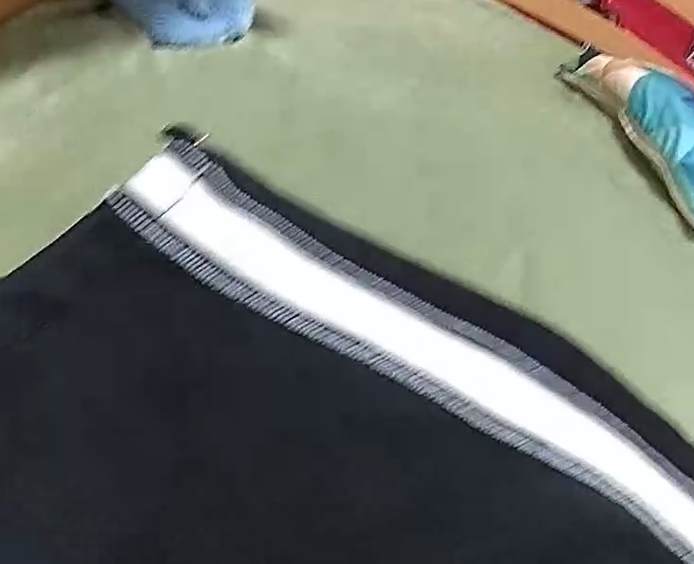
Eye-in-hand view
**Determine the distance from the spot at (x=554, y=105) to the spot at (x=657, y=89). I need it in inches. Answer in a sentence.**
It comes to 5.9 inches.

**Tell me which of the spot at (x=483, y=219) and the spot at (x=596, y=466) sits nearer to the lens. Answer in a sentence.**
The spot at (x=596, y=466) is nearer the lens.

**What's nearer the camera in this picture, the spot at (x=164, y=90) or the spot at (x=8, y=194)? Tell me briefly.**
The spot at (x=8, y=194), I think.

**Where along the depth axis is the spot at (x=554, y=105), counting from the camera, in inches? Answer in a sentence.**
I'd say 26.4 inches.

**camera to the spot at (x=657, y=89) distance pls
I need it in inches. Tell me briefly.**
25.5 inches, roughly.

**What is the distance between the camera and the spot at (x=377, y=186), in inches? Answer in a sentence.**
I'd estimate 14.5 inches.

